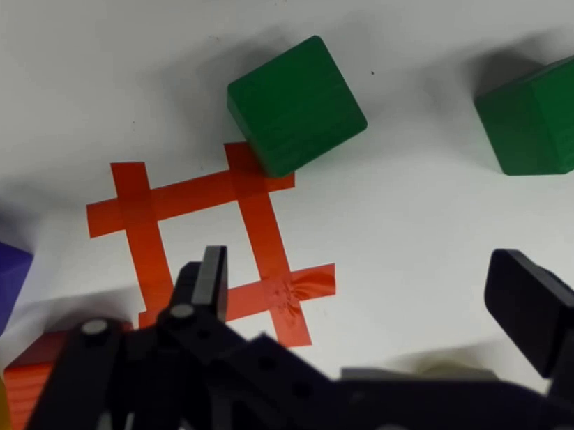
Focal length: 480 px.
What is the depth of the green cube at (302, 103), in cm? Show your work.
Physical size ≈ 5.3 cm
Edges: (245, 137), (344, 80)
Apparent size = √((344 - 245)² + (137 - 80)²) = 114 px
Depth = focal length × physical size / apparent size = 480 × 5.3 / 114 = 22.3 cm
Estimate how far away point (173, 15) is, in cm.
26.1
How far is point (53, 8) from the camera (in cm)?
25.6
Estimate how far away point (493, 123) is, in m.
0.27
